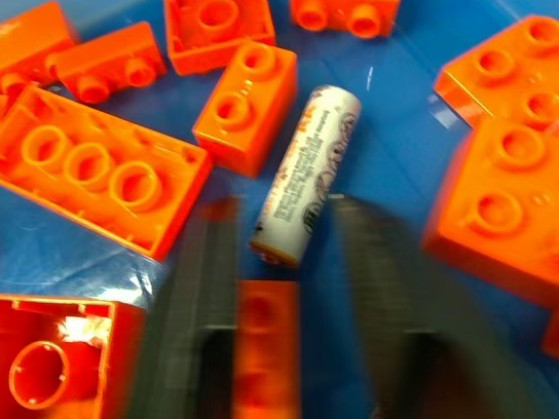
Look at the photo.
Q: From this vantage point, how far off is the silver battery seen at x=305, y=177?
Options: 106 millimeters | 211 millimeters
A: 106 millimeters
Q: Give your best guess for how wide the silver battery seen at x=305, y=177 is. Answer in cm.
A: 1.4 centimeters
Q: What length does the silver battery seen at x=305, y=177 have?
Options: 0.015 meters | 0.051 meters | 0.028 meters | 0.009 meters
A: 0.051 meters
